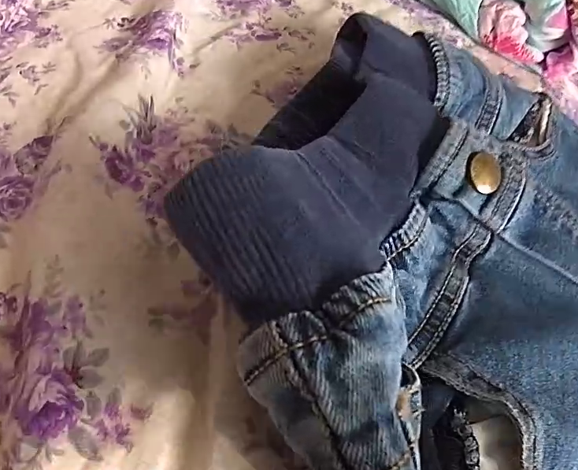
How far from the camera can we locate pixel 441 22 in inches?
14.16

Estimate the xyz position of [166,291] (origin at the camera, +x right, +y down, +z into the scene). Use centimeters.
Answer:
(-3.9, 1.7, 14.9)

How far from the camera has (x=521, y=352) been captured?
14.3 cm

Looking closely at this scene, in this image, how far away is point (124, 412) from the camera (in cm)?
12.2

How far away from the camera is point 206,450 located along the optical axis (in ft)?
0.401

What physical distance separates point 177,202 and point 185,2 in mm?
196

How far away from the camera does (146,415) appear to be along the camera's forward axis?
12.3cm

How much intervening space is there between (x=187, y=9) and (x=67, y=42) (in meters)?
0.073

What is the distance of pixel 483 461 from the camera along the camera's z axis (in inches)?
4.52

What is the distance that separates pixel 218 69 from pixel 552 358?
0.639 ft

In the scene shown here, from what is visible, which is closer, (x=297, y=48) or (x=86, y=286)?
(x=86, y=286)

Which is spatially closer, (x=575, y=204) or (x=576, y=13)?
(x=575, y=204)

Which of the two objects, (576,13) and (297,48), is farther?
(576,13)

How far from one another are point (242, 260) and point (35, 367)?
67 mm

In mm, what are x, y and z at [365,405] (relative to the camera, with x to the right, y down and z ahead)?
(15, 34, 91)

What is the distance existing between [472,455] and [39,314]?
0.130m

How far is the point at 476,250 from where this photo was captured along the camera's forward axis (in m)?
0.172

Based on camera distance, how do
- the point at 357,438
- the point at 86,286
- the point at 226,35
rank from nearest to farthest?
the point at 357,438 → the point at 86,286 → the point at 226,35

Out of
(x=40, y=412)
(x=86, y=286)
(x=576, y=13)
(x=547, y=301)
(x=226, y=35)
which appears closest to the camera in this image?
(x=40, y=412)

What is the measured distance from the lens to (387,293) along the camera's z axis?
105 millimetres

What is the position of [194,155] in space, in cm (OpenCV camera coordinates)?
(-3.8, -3.2, 19.0)

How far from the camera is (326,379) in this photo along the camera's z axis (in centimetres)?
9.1

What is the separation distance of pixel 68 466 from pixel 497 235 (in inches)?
6.54
